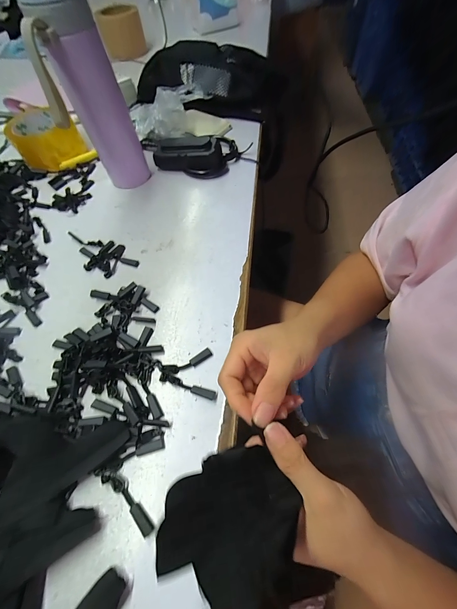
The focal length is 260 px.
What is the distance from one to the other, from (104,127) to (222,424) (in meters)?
0.41

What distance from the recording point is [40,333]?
29.9cm

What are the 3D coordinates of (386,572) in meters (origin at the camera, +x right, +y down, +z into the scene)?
(0.099, 0.167, 0.156)

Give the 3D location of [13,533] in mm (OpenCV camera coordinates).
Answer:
(-157, 169, 194)

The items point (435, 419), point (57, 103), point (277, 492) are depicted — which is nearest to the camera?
point (277, 492)

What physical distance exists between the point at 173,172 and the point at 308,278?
1.342ft

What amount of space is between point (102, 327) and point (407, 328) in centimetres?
30.7

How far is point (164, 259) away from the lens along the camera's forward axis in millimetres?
342

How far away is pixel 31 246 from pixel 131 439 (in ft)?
0.97

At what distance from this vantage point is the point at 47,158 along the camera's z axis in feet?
1.45

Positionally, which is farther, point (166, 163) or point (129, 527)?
point (166, 163)

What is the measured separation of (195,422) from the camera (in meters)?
0.24

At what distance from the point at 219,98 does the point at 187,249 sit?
33.2 cm

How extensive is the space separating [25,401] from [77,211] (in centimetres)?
27.8

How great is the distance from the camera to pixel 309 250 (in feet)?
2.13

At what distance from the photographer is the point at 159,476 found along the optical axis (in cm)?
22.0

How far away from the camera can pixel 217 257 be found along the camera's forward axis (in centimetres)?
33.4

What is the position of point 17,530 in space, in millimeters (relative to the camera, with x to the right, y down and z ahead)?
(-155, 168, 195)

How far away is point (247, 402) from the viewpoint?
198mm

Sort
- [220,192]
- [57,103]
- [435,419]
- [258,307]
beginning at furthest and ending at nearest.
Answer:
[258,307]
[220,192]
[57,103]
[435,419]

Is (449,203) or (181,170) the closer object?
(449,203)

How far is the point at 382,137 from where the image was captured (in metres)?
1.72

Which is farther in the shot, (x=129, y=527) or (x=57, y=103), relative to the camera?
(x=57, y=103)
